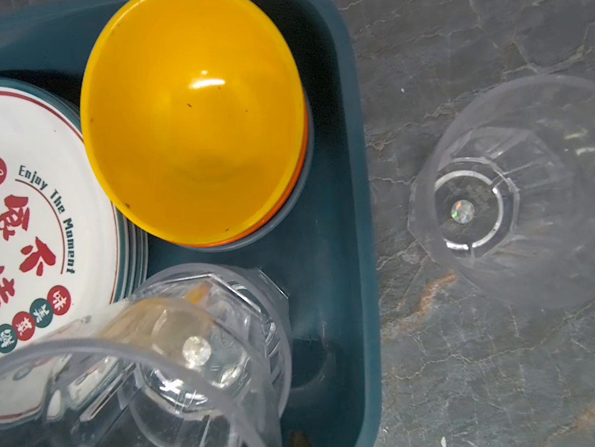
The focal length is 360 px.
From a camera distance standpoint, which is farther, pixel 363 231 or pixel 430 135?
pixel 430 135

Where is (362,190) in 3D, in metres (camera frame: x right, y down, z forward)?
(0.029, -0.014, 0.170)

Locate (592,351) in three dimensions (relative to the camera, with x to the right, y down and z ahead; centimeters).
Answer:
(17.7, 7.2, 22.6)

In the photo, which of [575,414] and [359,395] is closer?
[359,395]

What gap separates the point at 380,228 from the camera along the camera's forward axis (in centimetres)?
24.1

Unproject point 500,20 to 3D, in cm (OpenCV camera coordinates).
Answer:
(12.4, -11.6, 23.9)

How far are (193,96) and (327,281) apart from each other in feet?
0.42

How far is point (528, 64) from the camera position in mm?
237

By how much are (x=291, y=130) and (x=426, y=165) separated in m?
0.11

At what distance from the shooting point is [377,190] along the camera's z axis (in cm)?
24.2

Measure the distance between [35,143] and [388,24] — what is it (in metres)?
0.24

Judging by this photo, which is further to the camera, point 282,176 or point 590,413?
point 590,413

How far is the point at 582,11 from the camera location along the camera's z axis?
23.5 cm

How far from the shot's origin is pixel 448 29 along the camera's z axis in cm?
24.2

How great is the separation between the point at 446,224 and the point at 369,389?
4.57 inches

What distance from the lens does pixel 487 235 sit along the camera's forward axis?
23.3 cm

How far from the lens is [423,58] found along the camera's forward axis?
0.795ft

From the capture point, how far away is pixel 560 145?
233 mm

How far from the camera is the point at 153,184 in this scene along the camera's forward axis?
194mm

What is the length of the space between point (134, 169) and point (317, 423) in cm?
17.2

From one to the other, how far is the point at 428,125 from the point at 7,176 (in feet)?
0.93
